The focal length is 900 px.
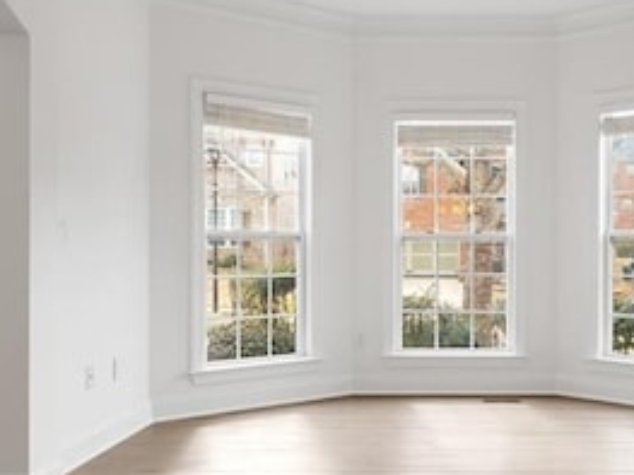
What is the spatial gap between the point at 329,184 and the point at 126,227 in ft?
5.29

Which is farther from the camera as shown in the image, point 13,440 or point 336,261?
point 336,261

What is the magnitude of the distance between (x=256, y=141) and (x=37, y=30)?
2276 mm

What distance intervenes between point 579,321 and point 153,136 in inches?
125

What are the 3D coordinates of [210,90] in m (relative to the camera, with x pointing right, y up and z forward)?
(-0.67, 0.96, 6.11)

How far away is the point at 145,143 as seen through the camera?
19.3 feet

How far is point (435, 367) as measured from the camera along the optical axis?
6.61 metres

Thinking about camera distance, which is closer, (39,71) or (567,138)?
(39,71)

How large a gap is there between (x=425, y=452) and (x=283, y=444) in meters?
0.82

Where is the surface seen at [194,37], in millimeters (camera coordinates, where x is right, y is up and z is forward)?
(-770, 1295, 6063)

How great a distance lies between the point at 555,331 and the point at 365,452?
222cm

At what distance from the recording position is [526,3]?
612cm

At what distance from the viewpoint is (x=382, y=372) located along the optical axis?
6.67 metres

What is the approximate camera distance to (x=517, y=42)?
6.52 meters

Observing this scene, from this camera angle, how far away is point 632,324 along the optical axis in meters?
6.10

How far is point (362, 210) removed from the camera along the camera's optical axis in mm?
6675

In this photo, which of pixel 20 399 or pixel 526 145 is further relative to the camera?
pixel 526 145

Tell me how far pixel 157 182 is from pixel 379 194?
1618 mm

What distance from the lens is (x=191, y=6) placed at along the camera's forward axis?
6039 mm

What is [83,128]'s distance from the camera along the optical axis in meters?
4.92

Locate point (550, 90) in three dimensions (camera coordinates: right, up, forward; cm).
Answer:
(172, 108, 648)
